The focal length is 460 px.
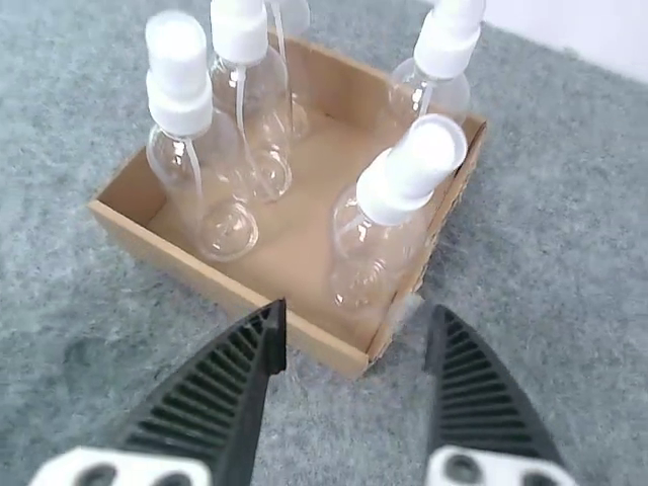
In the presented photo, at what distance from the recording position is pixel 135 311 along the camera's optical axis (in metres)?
0.259

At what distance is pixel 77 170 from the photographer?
303 millimetres

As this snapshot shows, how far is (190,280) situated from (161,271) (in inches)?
1.34

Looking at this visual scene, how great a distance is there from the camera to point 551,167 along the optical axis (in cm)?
32.0

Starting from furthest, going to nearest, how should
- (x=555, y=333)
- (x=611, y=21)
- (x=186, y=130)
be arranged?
1. (x=611, y=21)
2. (x=555, y=333)
3. (x=186, y=130)

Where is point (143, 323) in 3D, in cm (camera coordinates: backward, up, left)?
(-25.6, -4.4, 10.6)

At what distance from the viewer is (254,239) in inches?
11.09

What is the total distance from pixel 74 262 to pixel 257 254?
10.8cm

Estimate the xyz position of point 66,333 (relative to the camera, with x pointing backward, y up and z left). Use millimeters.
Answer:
(-252, -49, 147)

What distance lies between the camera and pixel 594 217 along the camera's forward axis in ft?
0.986

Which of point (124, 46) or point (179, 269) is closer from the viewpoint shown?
point (179, 269)

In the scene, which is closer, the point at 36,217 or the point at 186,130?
the point at 186,130

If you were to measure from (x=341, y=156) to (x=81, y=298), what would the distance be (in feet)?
0.606

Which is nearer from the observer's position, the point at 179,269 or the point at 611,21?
the point at 179,269

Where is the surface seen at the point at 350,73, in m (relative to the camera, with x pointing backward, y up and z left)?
(-0.299, 0.111, -0.012)

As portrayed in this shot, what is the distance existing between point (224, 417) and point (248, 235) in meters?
0.198

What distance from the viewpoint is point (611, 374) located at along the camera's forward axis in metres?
0.252

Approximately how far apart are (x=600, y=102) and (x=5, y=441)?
0.448 meters

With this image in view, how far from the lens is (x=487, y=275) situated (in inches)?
10.82

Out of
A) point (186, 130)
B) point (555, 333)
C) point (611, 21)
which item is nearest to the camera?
point (186, 130)

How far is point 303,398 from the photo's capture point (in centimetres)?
23.7

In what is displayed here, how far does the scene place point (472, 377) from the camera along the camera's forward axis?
102 millimetres
